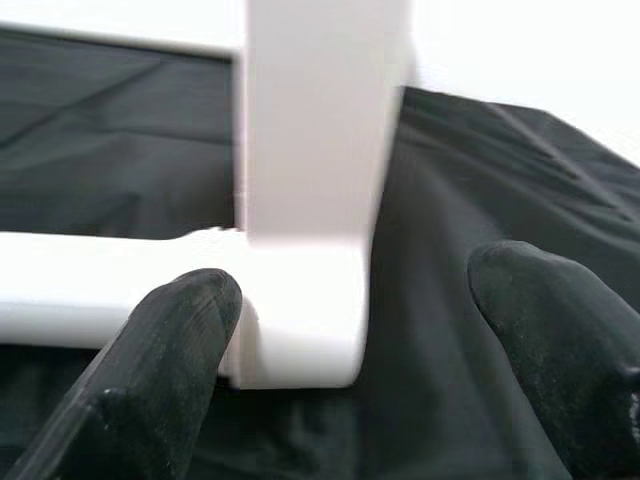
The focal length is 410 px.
Q: Is the spot at <358, 211> less than 16 centimeters away from where the picture was taken?
A: yes
Q: Could you estimate how far the spot at <494, 95> is from the camera, in centimetres?
A: 60.0 centimeters
Q: At what distance from the camera does the spot at <123, 338> appear, in centimetres?
A: 6.5 centimeters
Q: The spot at <352, 146> is how far from the spot at <200, 340>, in centimetres?
A: 6.5 centimeters
